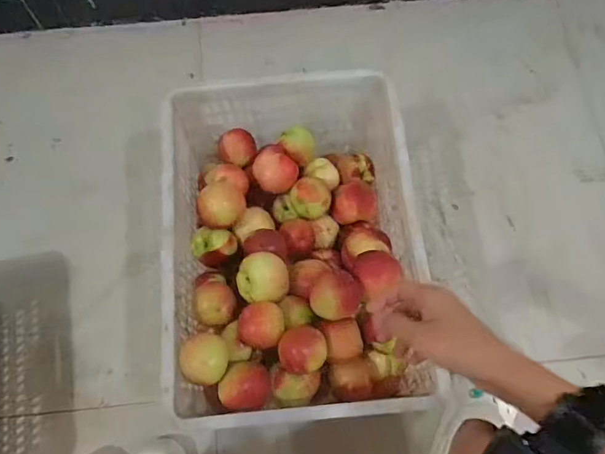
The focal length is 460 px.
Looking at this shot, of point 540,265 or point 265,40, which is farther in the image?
point 265,40

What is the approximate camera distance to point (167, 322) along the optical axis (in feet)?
1.790

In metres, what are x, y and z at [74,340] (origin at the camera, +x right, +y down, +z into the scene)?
(-0.405, 0.203, 0.794)

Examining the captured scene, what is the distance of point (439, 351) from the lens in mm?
365

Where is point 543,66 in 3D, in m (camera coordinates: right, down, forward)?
(0.521, -0.345, 1.019)

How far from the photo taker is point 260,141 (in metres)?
0.792

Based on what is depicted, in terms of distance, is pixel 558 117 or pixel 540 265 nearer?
pixel 540 265

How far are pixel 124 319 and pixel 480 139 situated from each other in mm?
768

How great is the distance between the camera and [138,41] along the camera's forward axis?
102.8cm

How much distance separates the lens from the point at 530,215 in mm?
846

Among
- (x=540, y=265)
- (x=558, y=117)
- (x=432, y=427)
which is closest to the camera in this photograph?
(x=432, y=427)

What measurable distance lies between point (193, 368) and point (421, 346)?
0.286 meters

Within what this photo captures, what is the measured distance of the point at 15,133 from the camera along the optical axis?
3.134ft

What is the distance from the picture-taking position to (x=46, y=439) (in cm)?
73.9

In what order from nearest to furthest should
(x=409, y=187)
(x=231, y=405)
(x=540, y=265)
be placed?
1. (x=231, y=405)
2. (x=409, y=187)
3. (x=540, y=265)

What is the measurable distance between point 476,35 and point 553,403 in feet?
3.065

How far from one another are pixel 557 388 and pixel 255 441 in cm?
55.3

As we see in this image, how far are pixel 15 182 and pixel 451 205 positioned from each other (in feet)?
2.810

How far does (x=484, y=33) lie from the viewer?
1.037 meters

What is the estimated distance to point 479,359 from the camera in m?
0.348

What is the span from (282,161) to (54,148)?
53.8 cm

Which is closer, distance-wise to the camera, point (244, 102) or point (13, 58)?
point (244, 102)

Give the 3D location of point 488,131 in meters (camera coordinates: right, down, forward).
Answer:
(0.376, -0.191, 0.940)
